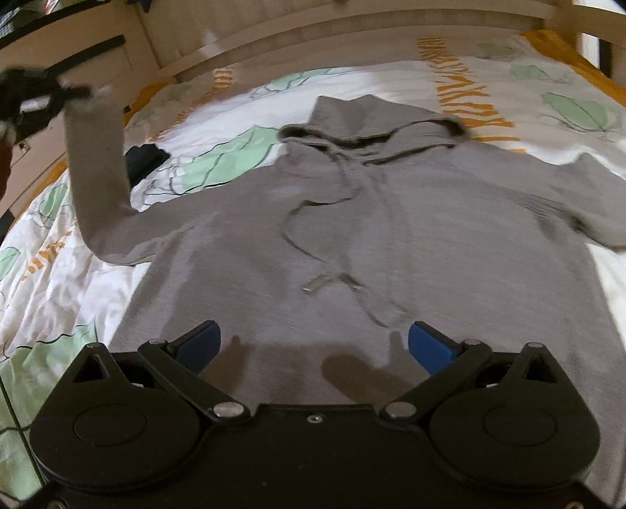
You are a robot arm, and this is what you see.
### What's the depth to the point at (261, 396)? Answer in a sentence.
The z-distance from the camera to the point at (261, 396) is 16.5 centimetres.

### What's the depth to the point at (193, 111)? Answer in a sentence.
The z-distance from the camera to the point at (193, 111) is 84.4 centimetres.

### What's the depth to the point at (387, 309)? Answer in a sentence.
The z-distance from the camera to the point at (387, 309) is 18.7 centimetres.

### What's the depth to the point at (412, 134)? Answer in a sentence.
The z-distance from the camera to the point at (412, 134) is 30.8 centimetres.

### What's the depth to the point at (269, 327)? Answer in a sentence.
The z-distance from the camera to the point at (269, 327) is 20.2 centimetres.

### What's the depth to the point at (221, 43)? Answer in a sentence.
The z-distance from the camera to the point at (221, 43) is 95.2 centimetres.

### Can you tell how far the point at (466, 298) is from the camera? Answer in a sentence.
The point at (466, 298) is at a depth of 17.4 centimetres.

